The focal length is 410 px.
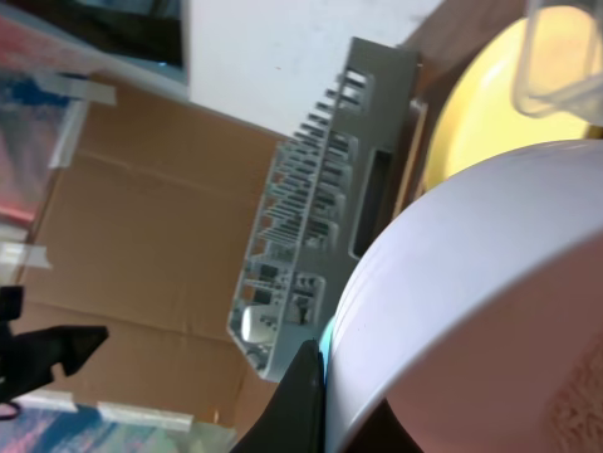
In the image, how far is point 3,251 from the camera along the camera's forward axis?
3.309ft

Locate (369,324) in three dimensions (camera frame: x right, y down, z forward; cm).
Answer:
(1.3, 1.8, 7.6)

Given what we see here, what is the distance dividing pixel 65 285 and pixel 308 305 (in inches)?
31.17

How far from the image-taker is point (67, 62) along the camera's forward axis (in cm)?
107.8

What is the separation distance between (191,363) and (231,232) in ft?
1.18

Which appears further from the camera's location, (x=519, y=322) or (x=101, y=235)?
(x=101, y=235)

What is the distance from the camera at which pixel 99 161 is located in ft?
3.53

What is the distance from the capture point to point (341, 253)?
50.9 centimetres

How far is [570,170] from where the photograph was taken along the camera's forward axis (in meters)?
0.07

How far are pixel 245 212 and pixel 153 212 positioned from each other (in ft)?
0.79

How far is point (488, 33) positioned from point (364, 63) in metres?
0.18

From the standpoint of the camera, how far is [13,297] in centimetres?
50.1

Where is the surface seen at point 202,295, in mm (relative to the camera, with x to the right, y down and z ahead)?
(-262, 184, 1110)

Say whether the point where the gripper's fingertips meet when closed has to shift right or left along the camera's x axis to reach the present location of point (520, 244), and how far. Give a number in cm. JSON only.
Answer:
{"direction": "right", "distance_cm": 2.7}

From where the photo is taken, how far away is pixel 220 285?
112.3cm

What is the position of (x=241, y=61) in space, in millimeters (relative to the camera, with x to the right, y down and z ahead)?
(-125, -350, 869)

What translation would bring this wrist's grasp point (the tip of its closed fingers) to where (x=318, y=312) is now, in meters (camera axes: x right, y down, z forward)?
(0.016, 0.070, 0.400)

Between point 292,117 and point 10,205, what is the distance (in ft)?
2.36

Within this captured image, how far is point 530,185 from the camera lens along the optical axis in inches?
2.65

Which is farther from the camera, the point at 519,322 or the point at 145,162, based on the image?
the point at 145,162

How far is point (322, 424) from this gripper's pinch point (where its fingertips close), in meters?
0.03

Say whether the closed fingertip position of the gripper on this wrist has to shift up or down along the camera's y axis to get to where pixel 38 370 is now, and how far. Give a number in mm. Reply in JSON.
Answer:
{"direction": "down", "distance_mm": 125}

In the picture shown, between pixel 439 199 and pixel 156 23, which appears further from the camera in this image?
pixel 156 23

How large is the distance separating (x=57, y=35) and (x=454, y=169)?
113.0cm

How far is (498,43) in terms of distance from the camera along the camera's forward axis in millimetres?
340

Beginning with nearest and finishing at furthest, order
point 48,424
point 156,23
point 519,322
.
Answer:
point 519,322, point 48,424, point 156,23

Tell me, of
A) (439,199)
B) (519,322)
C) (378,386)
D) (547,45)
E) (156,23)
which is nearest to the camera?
(378,386)
